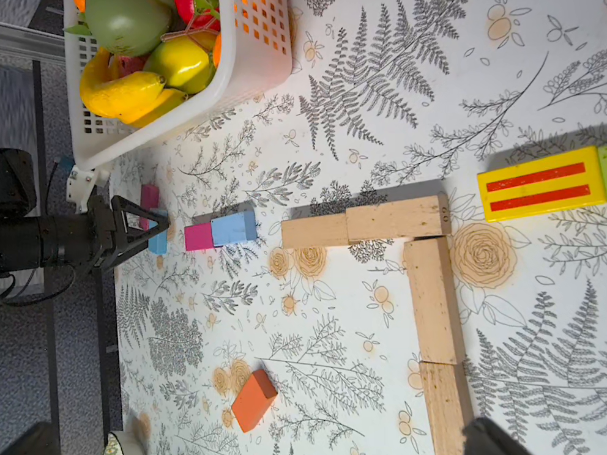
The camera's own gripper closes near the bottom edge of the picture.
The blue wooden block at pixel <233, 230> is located 34.1 centimeters from the end effector's fingertips.
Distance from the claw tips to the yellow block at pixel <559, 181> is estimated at 21.1 centimeters.
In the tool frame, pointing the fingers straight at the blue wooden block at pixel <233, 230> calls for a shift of 2.8 centimeters to the left and 12.5 centimeters down.
